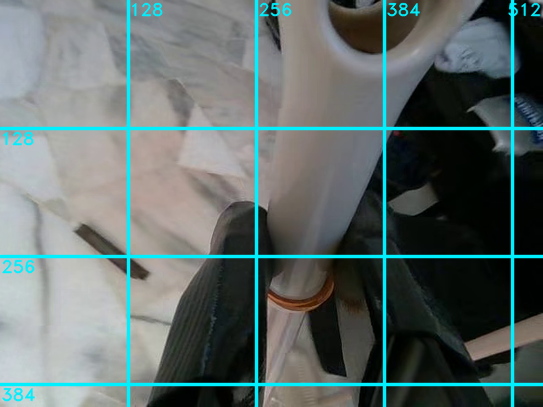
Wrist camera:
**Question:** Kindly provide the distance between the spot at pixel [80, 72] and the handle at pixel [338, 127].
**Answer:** ~1129 mm.

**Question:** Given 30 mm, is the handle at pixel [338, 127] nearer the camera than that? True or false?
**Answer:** False.

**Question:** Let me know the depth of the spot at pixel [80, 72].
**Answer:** ~977 mm.

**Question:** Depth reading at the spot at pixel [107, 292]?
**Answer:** ~750 mm.

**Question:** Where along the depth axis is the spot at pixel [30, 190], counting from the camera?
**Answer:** ~790 mm.

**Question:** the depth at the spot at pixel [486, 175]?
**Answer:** ~894 mm.

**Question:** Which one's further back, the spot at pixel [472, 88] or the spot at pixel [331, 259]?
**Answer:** The spot at pixel [472, 88].

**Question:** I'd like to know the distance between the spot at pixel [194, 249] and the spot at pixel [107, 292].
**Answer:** ~217 mm.

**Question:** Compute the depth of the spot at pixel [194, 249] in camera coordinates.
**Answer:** ~868 mm.

